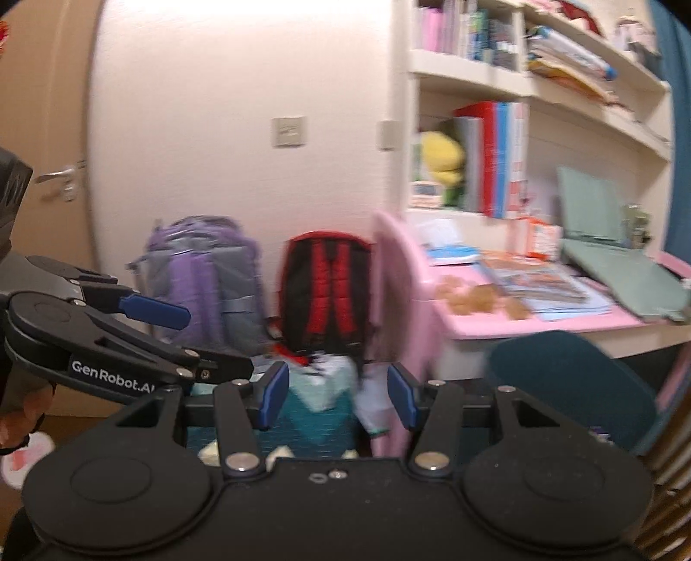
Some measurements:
Input: I'd like to know the distance between the spot at pixel <321, 56> and the spot at pixel <539, 132>. Give it in cm.
Output: 70.4cm
Input: Depth check: which is nearer the camera, the spot at pixel <499, 55> or the spot at pixel <394, 42>?
Output: the spot at pixel <499, 55>
Input: The spot at pixel <541, 304> — depth, in cm?
Output: 45.3cm
Input: From where this photo was taken, how far away is the spot at pixel <429, 336>, in cm?
Output: 48.0cm
Input: Looking at this photo, what's the depth of the spot at pixel <321, 56>, in cm?
Output: 73.0cm
